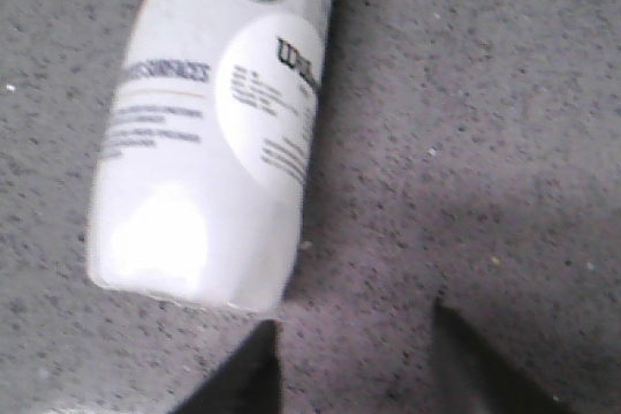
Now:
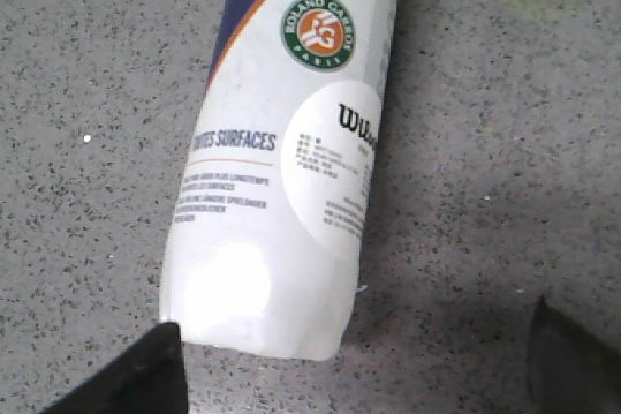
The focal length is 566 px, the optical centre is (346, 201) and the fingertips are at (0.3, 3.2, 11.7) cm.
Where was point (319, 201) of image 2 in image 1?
[257, 138]
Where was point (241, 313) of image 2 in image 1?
[173, 256]
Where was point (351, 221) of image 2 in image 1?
[292, 164]
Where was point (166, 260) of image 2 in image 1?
[92, 202]
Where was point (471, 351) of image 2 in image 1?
[416, 306]
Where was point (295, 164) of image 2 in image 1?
[230, 97]
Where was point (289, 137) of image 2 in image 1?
[223, 68]
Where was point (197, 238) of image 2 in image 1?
[124, 174]
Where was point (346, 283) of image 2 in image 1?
[287, 228]
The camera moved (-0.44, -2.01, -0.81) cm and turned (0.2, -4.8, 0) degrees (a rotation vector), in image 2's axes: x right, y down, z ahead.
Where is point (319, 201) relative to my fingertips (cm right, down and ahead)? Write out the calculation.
Same point in image 1: (257, 138)
Lens distortion: small
With the camera's turn undone = (257, 138) rotated by (-0.2, 4.8, 0) degrees = (305, 141)
Disparity in y = 141 - 201 = -60 px
Pixels from centre = 141 - 201 = -60 px
Depth = (focal length × move down - pixels from centre × move ahead) / disparity = (566 × (-2.01) - (-60) × (-0.81)) / (-60) = (-1137.66 - 48.6) / (-60) = -1186.26 / (-60) = 19.8 cm
Right of the camera = (x - centre x) × depth / focal length = (319 - 346) × 19.8 / 566 = -0.9 cm
Down from the camera = (y - centre y) × depth / focal length = (201 - 201) × 19.8 / 566 = 0.0 cm
From the fingertips = (right, down, depth) - fingertips = (-0.9, 0.0, 19.8) - (0.3, 3.2, 11.7) = (-1.2, -3.2, 8.1) cm
Is that point where the fingertips would close? no
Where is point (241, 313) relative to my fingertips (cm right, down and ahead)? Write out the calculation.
Same point in image 1: (173, 256)
Lens distortion: small
With the camera's turn undone = (173, 256) rotated by (-0.2, 4.8, 0) degrees = (224, 257)
Disparity in y = 257 - 313 = -56 px
Pixels from centre = 257 - 201 = 56 px
Depth = (focal length × move down - pixels from centre × move ahead) / disparity = (566 × (-2.01) - 56 × (-0.81)) / (-56) = (-1137.66 - (-45.36)) / (-56) = -1092.3 / (-56) = 19.5 cm
Right of the camera = (x - centre x) × depth / focal length = (241 - 346) × 19.5 / 566 = -3.6 cm
Down from the camera = (y - centre y) × depth / focal length = (313 - 201) × 19.5 / 566 = 3.9 cm
From the fingertips = (right, down, depth) - fingertips = (-3.6, 3.9, 19.5) - (0.3, 3.2, 11.7) = (-3.9, 0.7, 7.8) cm
Is that point where the fingertips would close? no
